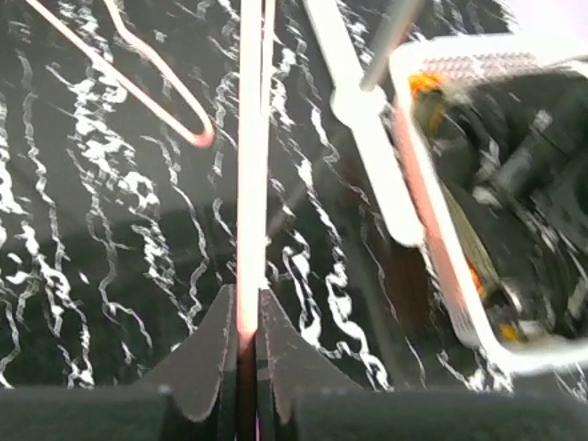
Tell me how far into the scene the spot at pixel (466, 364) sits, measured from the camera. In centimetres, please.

I'd say 55.9 cm.

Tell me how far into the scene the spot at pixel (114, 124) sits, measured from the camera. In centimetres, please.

I'd say 56.6 cm.

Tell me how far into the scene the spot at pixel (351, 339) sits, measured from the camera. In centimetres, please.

I'd say 53.9 cm.

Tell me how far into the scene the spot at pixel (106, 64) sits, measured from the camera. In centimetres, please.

I'd say 59.2 cm.

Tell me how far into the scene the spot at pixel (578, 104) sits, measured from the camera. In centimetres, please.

I'd say 42.8 cm.

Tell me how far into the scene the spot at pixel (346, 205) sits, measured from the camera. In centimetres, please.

I'd say 59.7 cm.

